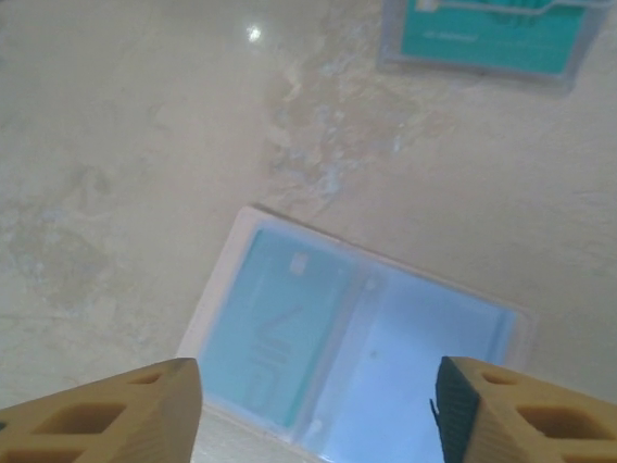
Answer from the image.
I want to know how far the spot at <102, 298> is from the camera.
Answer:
247 millimeters
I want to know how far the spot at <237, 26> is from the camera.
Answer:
275 millimeters
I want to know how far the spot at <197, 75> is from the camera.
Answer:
271 millimeters
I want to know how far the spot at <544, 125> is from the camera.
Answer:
224 millimeters
